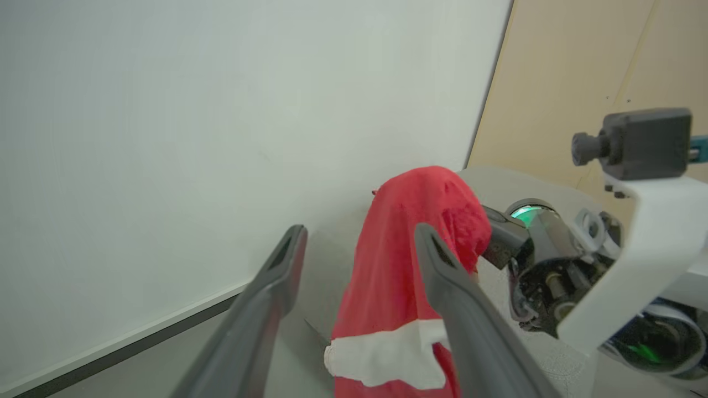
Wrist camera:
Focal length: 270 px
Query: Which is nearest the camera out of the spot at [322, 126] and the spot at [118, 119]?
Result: the spot at [118, 119]
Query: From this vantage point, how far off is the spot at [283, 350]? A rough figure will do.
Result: 69 cm
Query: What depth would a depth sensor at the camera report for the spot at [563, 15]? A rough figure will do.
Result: 91 cm
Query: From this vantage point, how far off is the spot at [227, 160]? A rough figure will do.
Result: 61 cm
